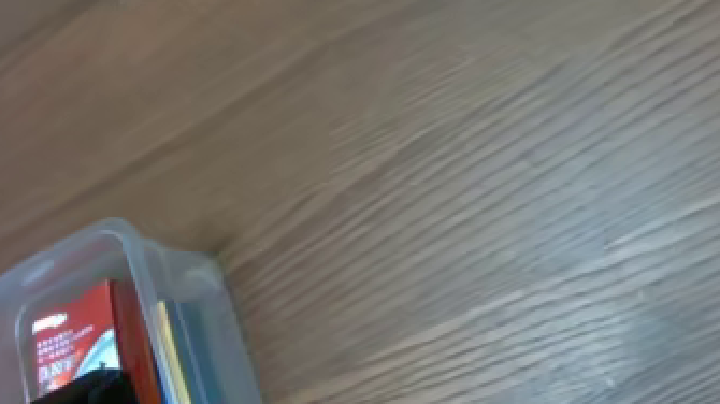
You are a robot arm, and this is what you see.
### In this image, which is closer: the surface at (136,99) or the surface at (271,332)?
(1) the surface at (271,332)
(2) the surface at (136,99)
1

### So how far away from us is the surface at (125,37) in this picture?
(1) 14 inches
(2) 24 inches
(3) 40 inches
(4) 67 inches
2

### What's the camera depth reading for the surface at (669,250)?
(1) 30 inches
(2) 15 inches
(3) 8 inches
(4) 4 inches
2

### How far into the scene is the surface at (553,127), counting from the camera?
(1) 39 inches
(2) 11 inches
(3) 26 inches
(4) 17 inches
4

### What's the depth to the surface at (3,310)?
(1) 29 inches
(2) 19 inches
2

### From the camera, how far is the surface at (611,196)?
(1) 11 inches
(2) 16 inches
2

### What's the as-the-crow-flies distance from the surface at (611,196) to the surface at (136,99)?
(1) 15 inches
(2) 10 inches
1

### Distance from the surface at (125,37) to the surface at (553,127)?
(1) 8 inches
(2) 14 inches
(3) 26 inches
2

